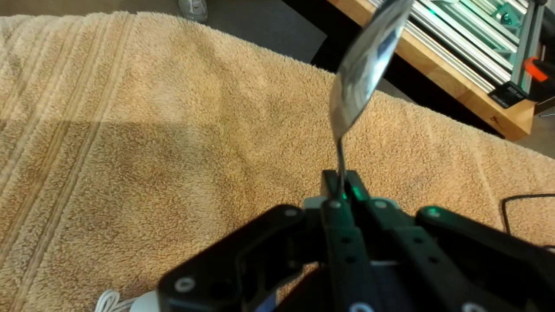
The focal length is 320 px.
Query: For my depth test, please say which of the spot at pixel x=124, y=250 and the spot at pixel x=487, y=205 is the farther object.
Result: spot at pixel x=487, y=205
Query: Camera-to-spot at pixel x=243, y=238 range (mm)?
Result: 104
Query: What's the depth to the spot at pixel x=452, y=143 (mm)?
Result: 382
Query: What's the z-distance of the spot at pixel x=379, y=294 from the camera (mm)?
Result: 74
